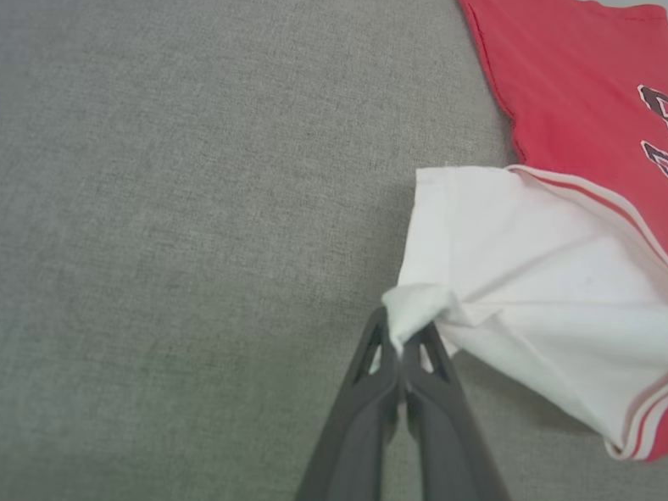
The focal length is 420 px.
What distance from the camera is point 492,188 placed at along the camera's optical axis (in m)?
0.187

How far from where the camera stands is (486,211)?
7.00 inches

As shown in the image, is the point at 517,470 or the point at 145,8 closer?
the point at 517,470

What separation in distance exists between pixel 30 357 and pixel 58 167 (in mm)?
82

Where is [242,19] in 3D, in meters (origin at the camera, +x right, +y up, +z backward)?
(-0.052, 0.133, -0.258)

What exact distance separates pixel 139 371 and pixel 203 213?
0.069 metres

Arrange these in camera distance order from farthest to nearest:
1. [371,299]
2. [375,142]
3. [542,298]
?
[375,142] > [371,299] > [542,298]

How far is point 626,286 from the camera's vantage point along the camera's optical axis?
0.508 feet

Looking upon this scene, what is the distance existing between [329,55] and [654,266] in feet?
0.672

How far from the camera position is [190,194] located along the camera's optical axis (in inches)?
7.70

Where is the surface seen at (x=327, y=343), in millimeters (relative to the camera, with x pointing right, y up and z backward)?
(-3, -38, -172)

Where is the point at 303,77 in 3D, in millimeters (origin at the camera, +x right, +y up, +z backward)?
(-16, 94, -237)

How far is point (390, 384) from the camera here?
0.075m

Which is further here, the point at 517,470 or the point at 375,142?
the point at 375,142

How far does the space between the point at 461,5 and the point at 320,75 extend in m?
0.138

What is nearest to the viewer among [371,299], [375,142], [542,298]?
[542,298]

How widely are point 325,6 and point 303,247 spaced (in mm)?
175

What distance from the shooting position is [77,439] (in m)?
0.153

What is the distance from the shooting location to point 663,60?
1.014 feet

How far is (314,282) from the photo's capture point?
182 mm

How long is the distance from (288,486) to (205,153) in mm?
148

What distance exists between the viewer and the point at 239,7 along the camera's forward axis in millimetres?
264
